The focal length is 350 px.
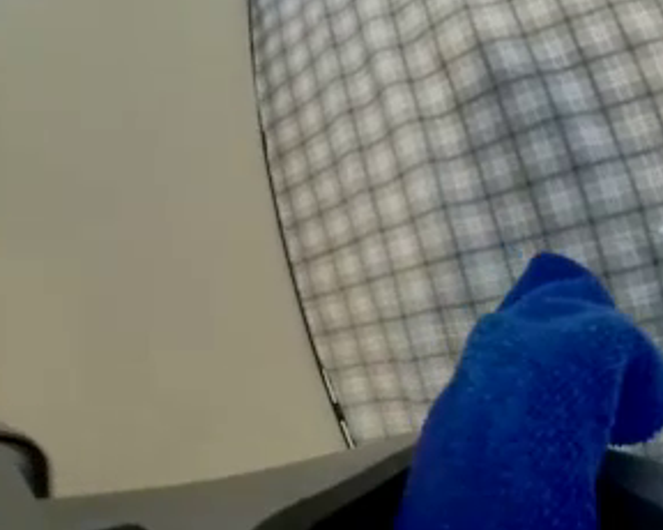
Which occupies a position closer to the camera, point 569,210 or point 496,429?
point 496,429

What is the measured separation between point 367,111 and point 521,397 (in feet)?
2.07

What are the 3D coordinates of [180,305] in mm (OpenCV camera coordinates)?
(-271, 70, 658)

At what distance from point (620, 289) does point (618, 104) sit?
27.3cm

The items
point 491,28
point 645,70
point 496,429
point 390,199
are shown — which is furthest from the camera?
point 390,199

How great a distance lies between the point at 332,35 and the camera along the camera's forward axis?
66.4 cm

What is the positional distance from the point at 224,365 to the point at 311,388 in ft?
0.63

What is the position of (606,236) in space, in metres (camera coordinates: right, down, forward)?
(0.368, -0.040, 0.370)

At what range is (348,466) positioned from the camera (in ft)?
0.27

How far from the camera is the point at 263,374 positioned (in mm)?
716

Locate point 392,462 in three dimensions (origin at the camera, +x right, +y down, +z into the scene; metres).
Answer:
(0.012, 0.051, 0.084)

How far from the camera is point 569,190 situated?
0.40 m

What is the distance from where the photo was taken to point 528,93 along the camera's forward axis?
0.42 metres

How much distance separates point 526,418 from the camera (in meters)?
0.06

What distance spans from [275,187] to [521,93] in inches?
21.80

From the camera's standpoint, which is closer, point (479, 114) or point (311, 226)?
point (479, 114)

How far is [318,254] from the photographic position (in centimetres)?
73.2

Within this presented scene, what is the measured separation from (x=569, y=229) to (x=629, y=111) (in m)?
0.20

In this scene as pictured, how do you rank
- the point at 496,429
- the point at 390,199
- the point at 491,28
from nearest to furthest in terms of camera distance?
the point at 496,429, the point at 491,28, the point at 390,199

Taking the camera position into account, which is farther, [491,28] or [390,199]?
[390,199]

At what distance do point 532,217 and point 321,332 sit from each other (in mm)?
490

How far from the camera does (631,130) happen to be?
33.2cm

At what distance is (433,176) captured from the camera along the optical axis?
21.38 inches
